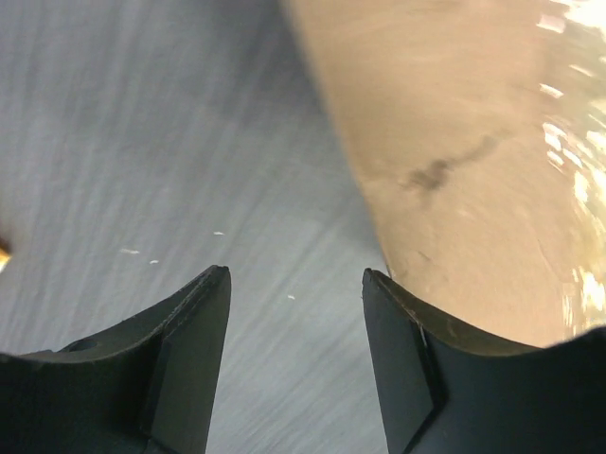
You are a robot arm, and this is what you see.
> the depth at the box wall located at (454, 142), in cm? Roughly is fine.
21 cm
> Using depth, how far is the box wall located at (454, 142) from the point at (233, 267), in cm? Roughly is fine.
17 cm
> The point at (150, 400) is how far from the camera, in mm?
71 mm
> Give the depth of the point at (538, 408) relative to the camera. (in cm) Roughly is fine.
5 cm
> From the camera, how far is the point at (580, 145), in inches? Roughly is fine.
8 in
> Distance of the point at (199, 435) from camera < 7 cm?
no
